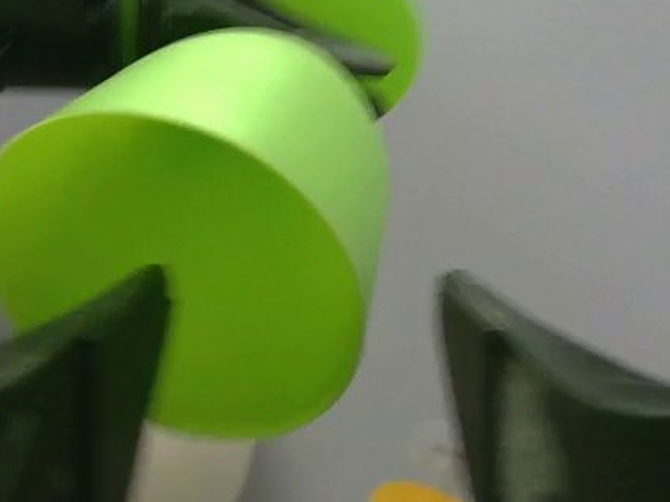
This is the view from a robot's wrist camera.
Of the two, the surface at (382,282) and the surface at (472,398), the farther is the surface at (382,282).
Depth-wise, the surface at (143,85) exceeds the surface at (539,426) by 4.3cm.
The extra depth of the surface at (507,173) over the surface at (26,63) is 40.8cm.
